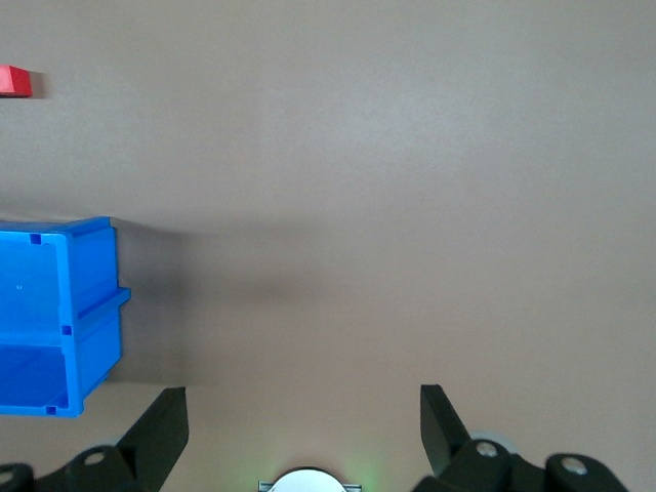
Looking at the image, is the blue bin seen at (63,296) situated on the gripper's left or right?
Easy: left.
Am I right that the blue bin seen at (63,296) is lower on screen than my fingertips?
No.
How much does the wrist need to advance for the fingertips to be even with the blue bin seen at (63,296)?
The blue bin seen at (63,296) is 31.7cm ahead.
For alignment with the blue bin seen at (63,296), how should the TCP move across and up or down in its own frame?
It's 31.3cm to the left and 3.7cm down.
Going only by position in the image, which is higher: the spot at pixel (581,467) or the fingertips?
The fingertips are higher in the image.
